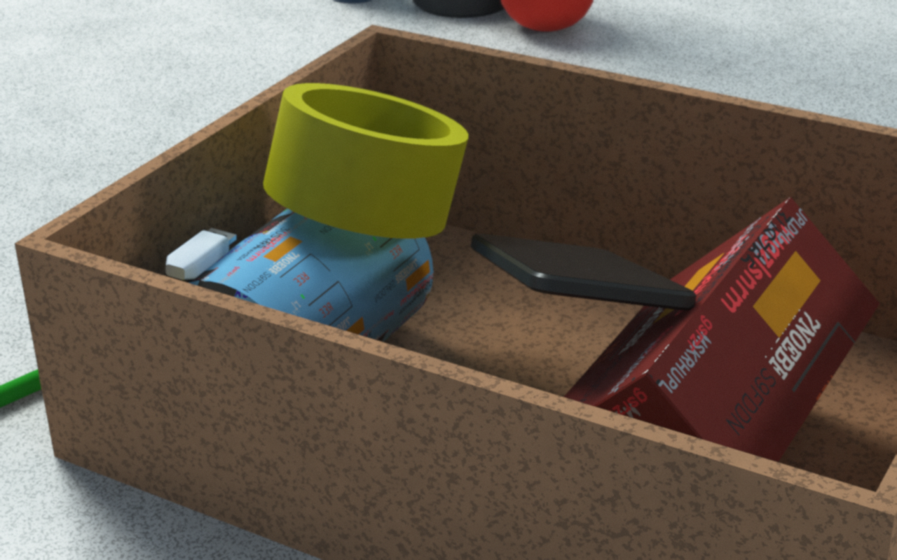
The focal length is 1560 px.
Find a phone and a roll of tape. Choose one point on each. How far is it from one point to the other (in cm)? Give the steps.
Phone: pixel (581, 272), depth ≈ 67.0 cm
Roll of tape: pixel (364, 162), depth ≈ 73.3 cm
Offset in the image plane ≈ 11.0 cm
Depth offset = 73.3 − 67.0 = 6.3 cm
Total distance = √(offset in the image plane² + depth offset²) = √(11.0² + 6.3²) = 12.7 cm
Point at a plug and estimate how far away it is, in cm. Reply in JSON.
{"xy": [198, 254], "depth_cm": 74.2}
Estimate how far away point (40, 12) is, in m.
1.286
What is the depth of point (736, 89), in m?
1.123
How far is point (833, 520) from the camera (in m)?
0.539
